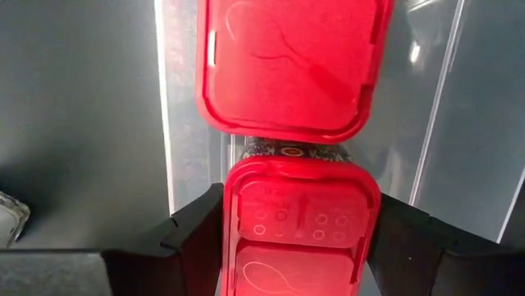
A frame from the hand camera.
How far away from the fingertips is the red box near (292,239), in cm? approximately 3.1 centimetres
